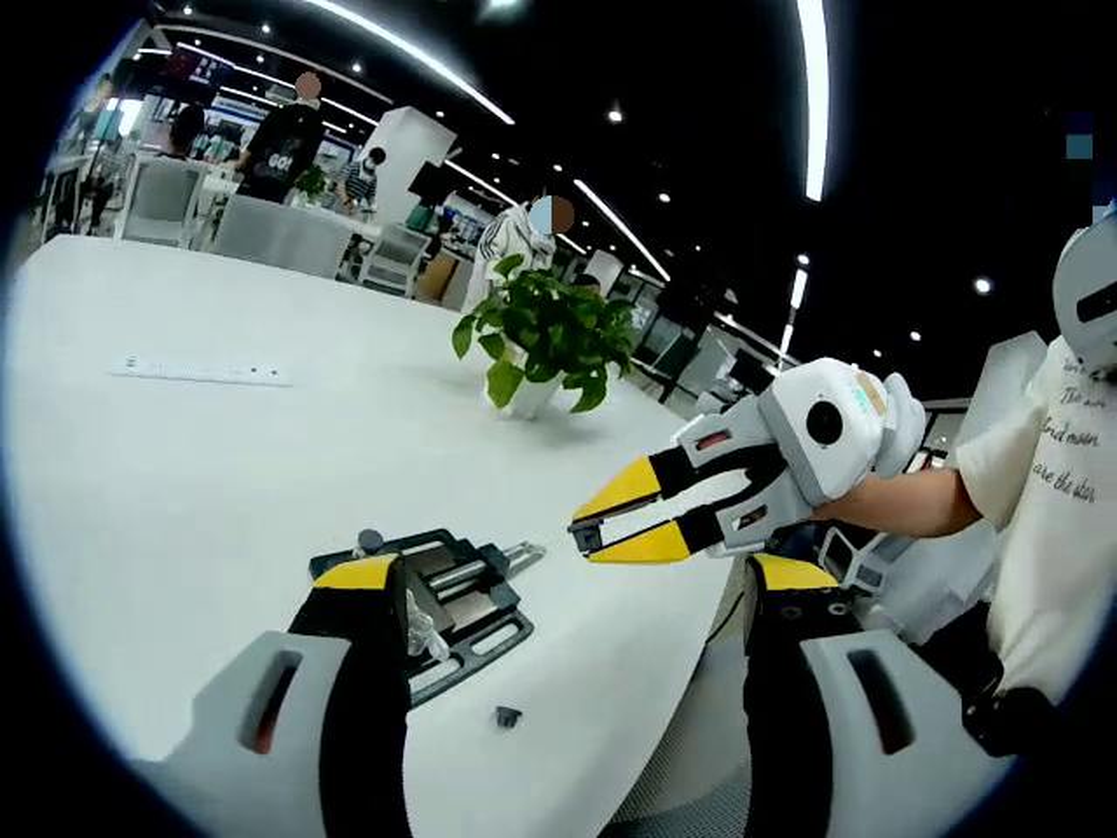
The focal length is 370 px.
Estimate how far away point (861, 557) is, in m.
1.428
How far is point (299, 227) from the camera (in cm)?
189.4
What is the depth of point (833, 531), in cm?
174.3
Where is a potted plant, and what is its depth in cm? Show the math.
Pixel: (548, 332)
Edge pixels: (515, 413), (569, 286)
Apparent size = √((569 − 515)² + (413 − 286)²) = 138 px
Physical size ≈ 26.0 cm
Depth = focal length × physical size / apparent size = 370 × 26.0 / 138 = 69.7 cm
